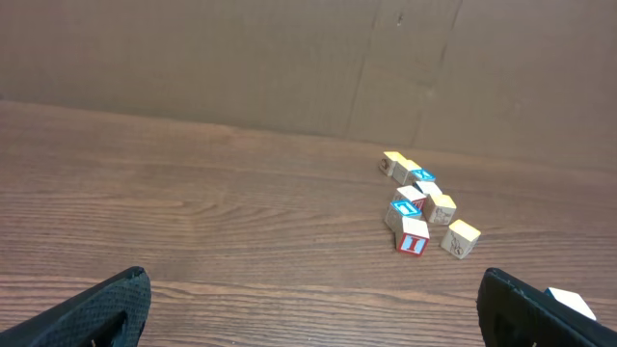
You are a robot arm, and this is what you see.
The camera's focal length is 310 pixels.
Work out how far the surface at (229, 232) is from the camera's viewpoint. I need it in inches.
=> 13.8in.
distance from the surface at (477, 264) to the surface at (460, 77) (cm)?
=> 38.0cm.
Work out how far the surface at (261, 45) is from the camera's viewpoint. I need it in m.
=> 0.540m.
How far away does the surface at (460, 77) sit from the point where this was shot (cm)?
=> 59.6cm.
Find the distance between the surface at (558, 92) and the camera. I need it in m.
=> 0.627m.
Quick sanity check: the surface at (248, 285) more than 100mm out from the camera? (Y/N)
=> Y.
